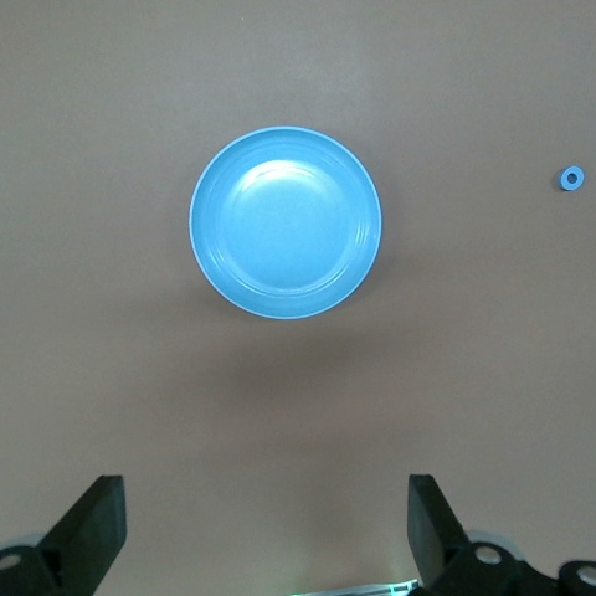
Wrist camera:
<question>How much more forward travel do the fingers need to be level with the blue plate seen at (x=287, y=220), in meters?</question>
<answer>~0.357 m</answer>
